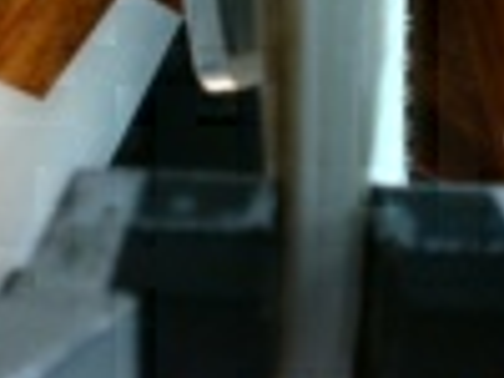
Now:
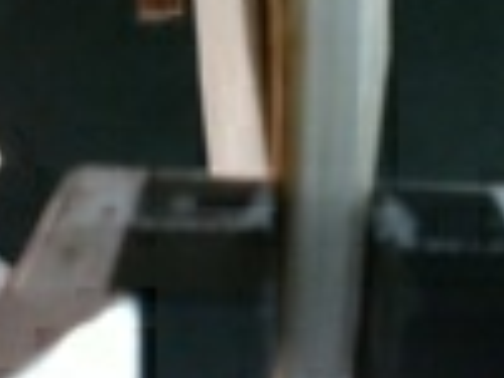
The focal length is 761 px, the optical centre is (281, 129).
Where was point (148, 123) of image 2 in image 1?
out of view
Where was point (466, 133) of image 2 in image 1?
out of view
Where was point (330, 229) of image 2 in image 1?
moved
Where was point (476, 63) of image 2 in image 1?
out of view
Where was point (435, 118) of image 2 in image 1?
out of view
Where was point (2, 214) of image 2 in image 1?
out of view
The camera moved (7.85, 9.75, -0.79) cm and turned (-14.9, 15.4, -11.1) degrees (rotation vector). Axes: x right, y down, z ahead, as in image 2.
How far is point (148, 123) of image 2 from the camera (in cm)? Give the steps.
Same point in image 1: out of view, so can't triangulate
Estimated depth: about 69.9 cm
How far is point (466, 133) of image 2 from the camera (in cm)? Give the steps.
Same point in image 1: out of view, so can't triangulate
Estimated depth: about 67.2 cm
